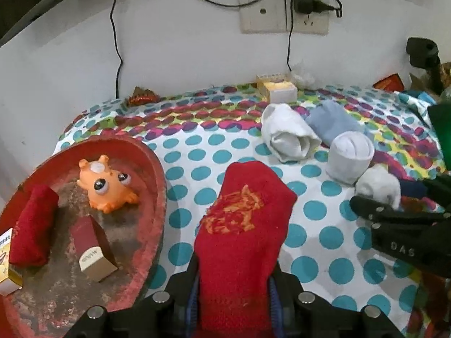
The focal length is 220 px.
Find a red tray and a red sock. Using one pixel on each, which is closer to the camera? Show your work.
Red tray: pixel (67, 292), depth ≈ 16.6 cm
Red sock: pixel (241, 235), depth ≈ 9.4 cm
Comparison: 9.4 < 16.6
Closer: red sock
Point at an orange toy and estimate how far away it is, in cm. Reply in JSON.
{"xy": [105, 185], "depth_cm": 19.9}
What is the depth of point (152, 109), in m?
0.388
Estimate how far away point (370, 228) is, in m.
0.185
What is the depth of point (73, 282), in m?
0.174
